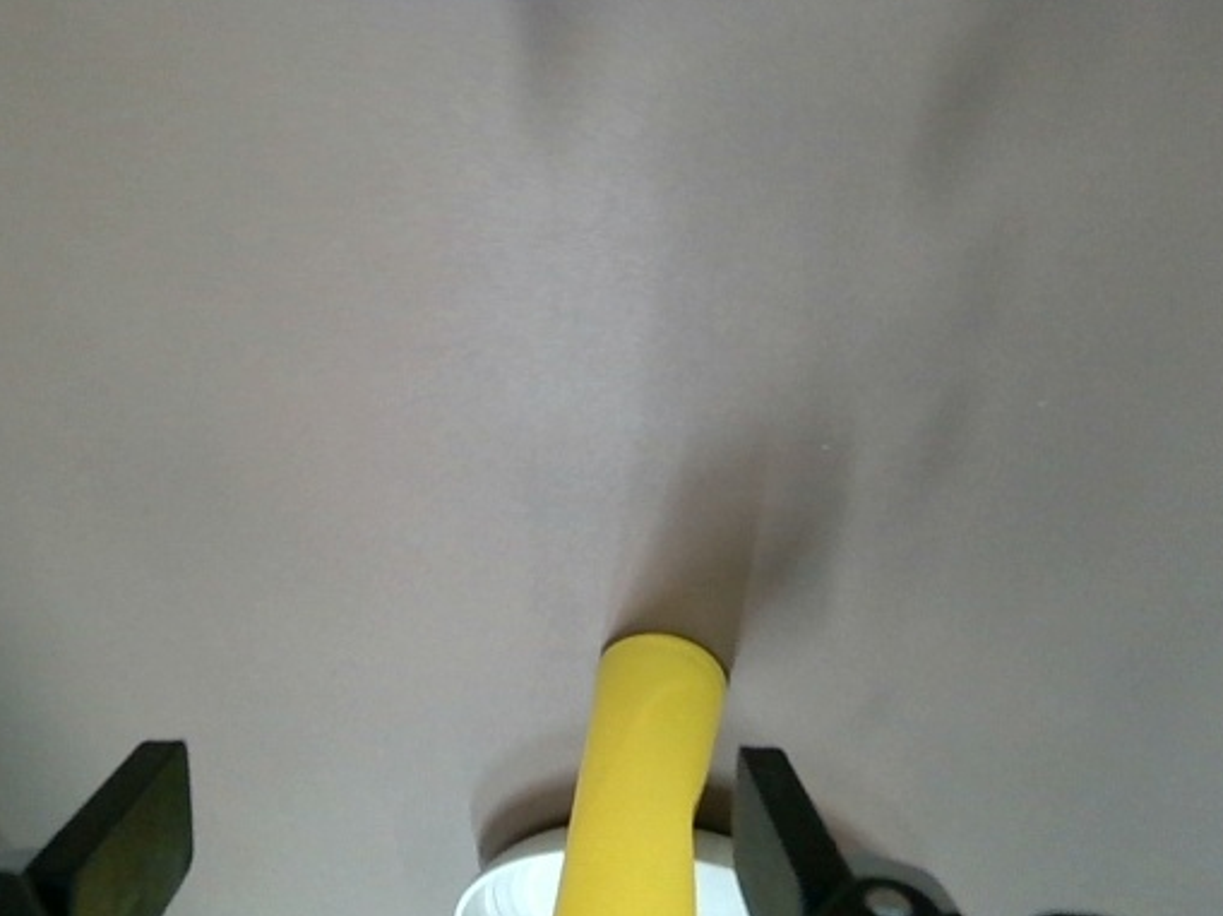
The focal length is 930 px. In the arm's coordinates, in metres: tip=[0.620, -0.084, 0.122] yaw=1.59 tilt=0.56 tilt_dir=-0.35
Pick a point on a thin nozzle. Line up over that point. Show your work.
Thin nozzle: pixel (640, 813)
Spot straight below the gripper: (588, 384)
Offset right in the image ~ 0.029 m
Offset up in the image ~ -0.104 m
Image right, in the arm's axes = (cos(yaw), sin(yaw)) = (cos(1.59), sin(1.59)) = (-0.019, 1.000)
Image up, in the arm's axes = (-sin(yaw), cos(yaw)) = (-1.000, -0.019)
Move = offset right * image right + offset up * image up = 0.029 * (-0.019, 1.000) + (-0.104) * (-1.000, -0.019) = (0.103, 0.031) m
New position = tip + move = (0.620, -0.084) + (0.103, 0.031) = (0.723, -0.053) m
Distance to move = sqrt(0.103**2 + 0.031**2) = 0.108 m
Already lined up (within 0.02 m)? 0.108 >= 0.02, so no
